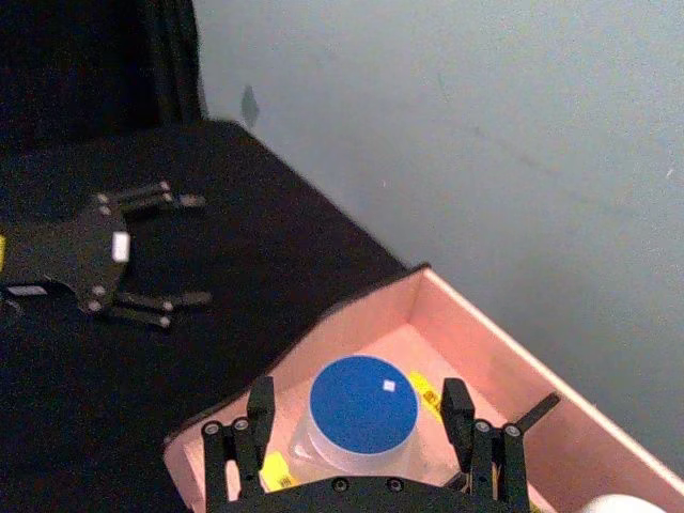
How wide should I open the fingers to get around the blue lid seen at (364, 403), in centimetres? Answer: Roughly 5.1 centimetres.
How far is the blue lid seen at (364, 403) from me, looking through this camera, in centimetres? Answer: It's about 20.0 centimetres away.
